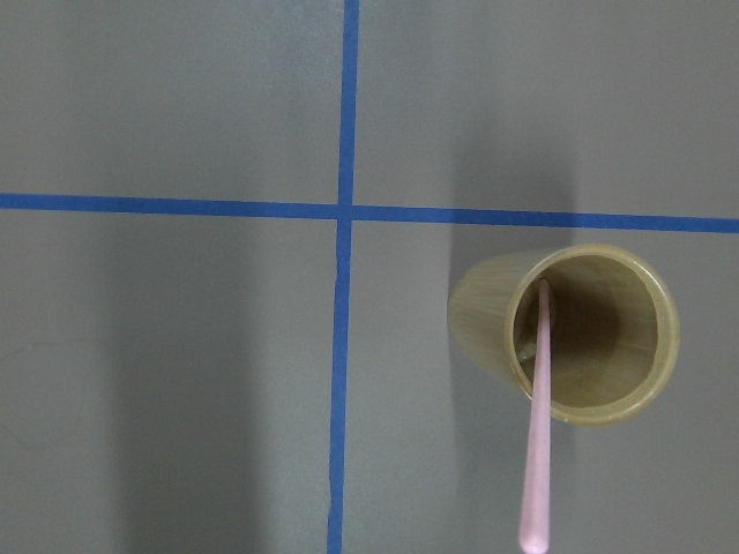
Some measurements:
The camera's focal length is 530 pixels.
Prompt: Could you tell me how far apart point (158,156) and point (147,133) really are (centimetres)? Digits only.
Response: 1.7

Prompt: Roughly how far is point (348,79) from point (150,263) in the actual scene (centimetres)? Digits only.
Response: 18.0

Prompt: what is distance of point (372,471) to the camera
Give it in centimetres. Digits only.
Response: 36.4

Prompt: Distance of point (412,453) from camera < 20 cm? Reply YES or NO.
Response: NO.

Prompt: is point (158,156) closer than 20 cm to the camera
Reply YES or NO.
Response: NO.

